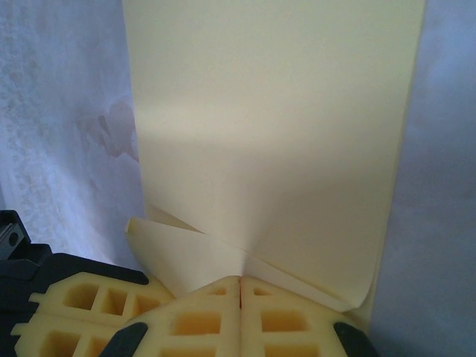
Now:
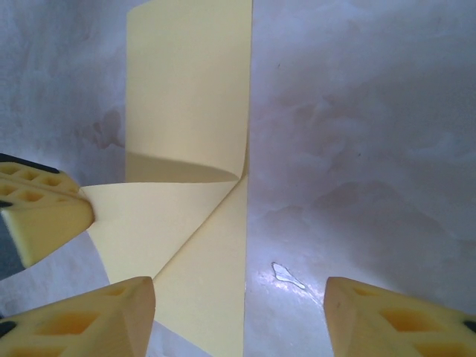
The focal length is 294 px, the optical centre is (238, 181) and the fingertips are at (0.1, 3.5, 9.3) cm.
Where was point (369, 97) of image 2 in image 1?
out of view
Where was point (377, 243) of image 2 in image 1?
out of view
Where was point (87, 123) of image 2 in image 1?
[91, 115]
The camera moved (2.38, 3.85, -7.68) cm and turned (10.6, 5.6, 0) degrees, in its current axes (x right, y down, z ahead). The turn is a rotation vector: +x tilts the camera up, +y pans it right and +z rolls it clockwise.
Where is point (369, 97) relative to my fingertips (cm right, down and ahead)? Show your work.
Match in image 1: out of view, so can't triangulate
Depth by eye ≈ 9.9 cm
Right of the camera = (x - centre x) × depth / focal length = (369 - 238) × 9.9 / 294 = 4.4 cm
Down from the camera = (y - centre y) × depth / focal length = (97 - 181) × 9.9 / 294 = -2.8 cm
Offset = (right, down, depth) - fingertips = (4.4, -2.8, 9.9) - (0.1, 3.5, 9.3) = (4.3, -6.3, 0.6) cm
Between the fingers? no
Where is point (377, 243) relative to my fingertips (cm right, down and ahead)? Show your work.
Match in image 1: out of view, so can't triangulate
Depth by eye ≈ 10.1 cm
Right of the camera = (x - centre x) × depth / focal length = (377 - 238) × 10.1 / 294 = 4.8 cm
Down from the camera = (y - centre y) × depth / focal length = (243 - 181) × 10.1 / 294 = 2.1 cm
Offset = (right, down, depth) - fingertips = (4.8, 2.1, 10.1) - (0.1, 3.5, 9.3) = (4.7, -1.4, 0.8) cm
Between the fingers? maybe
